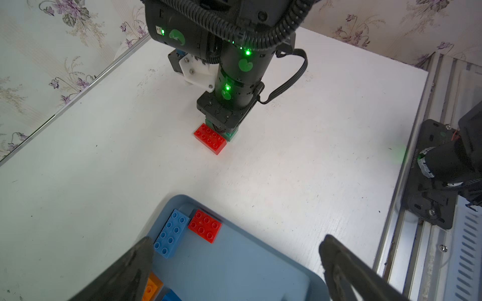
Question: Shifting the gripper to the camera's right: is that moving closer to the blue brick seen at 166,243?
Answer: No

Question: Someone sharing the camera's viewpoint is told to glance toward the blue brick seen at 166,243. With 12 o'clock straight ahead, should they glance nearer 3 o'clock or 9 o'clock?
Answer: 9 o'clock

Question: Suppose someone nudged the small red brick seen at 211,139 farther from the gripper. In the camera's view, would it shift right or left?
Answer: Left

